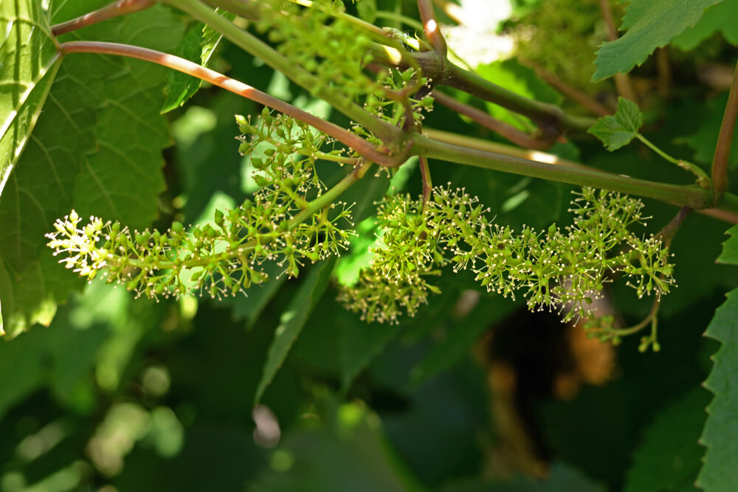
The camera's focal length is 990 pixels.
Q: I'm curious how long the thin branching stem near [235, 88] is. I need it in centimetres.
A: Best guess, 10 centimetres.
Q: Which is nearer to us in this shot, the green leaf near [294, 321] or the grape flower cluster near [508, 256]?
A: It's the grape flower cluster.
